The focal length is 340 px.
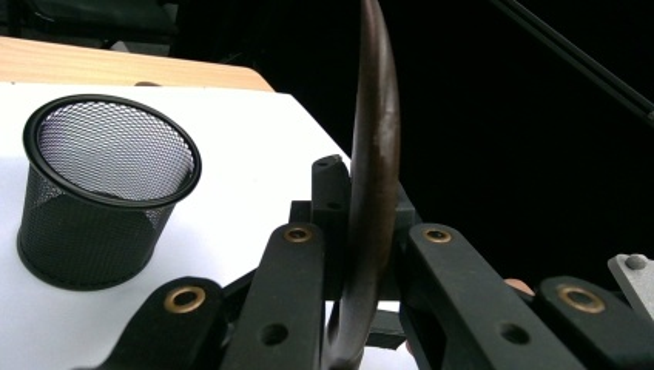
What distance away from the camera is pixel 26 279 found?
20.8 cm

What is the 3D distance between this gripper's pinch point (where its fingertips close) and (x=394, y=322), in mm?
75

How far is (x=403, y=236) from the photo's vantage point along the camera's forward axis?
8.4 cm

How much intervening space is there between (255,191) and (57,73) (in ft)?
0.806

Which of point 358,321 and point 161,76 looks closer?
point 358,321

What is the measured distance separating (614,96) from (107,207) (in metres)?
1.079

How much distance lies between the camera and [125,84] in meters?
0.407

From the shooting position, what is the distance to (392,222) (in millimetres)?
74

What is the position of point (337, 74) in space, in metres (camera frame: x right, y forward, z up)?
(0.040, 1.303, 0.430)

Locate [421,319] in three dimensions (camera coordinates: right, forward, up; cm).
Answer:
(2.1, 7.4, -3.0)

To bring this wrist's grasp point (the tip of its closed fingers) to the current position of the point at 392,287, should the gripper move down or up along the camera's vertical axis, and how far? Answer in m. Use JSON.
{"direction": "down", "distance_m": 0.024}

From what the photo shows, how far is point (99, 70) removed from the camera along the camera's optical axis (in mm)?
397

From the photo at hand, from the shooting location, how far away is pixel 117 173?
0.786 feet

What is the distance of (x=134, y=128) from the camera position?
0.226 meters

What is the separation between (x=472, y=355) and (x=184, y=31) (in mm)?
1496

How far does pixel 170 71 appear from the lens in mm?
478

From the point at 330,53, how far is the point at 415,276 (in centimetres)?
134.0

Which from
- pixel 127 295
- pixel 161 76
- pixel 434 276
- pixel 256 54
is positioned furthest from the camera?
pixel 256 54

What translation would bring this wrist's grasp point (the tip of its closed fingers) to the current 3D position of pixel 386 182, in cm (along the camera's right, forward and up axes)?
(0.3, -4.2, 0.2)

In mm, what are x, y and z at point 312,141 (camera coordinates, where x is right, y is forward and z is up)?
(-23, 542, 71)

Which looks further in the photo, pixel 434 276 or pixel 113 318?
pixel 113 318

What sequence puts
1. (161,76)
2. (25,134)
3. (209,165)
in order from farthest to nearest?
1. (161,76)
2. (209,165)
3. (25,134)

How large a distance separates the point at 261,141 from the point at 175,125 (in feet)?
0.754

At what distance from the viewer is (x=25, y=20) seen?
748 mm

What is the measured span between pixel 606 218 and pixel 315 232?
1110 millimetres

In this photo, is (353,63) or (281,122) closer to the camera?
(281,122)

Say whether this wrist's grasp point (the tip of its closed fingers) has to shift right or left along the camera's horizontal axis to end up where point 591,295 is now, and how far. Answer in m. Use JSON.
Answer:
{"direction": "right", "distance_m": 0.039}
